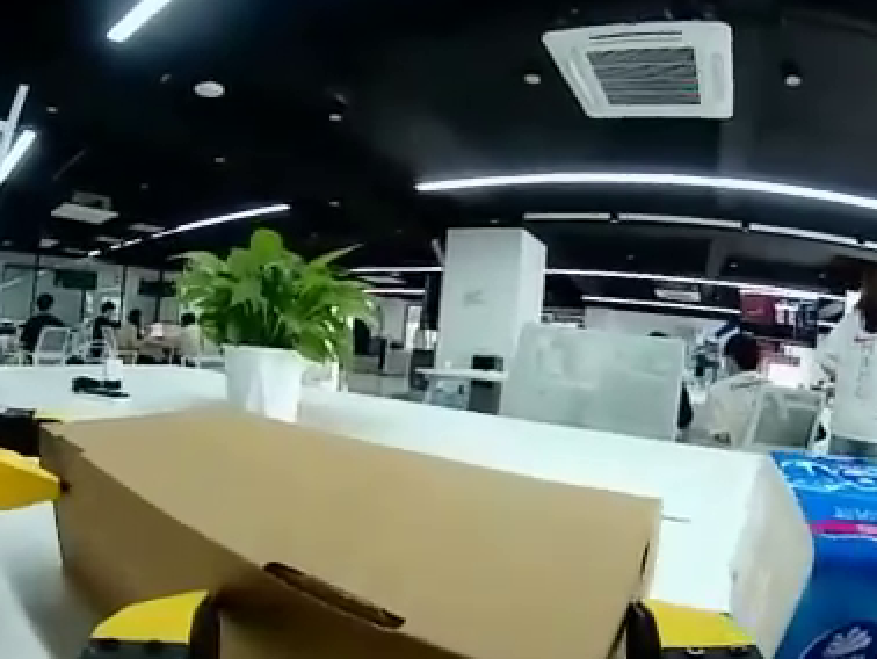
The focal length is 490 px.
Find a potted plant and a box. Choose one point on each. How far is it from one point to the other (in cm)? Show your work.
Potted plant: at (277, 307), depth ~ 79.9 cm
Box: at (425, 606), depth ~ 10.0 cm
Gap across the image ~ 28.7 cm
Depth gap = 79.9 - 10.0 = 69.9 cm
Total distance = sqrt(gap across the image**2 + depth gap**2) = sqrt(28.7**2 + 69.9**2) = 75.6 cm
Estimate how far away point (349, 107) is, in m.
3.187
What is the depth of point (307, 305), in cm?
82.9
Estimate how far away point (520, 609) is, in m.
0.100
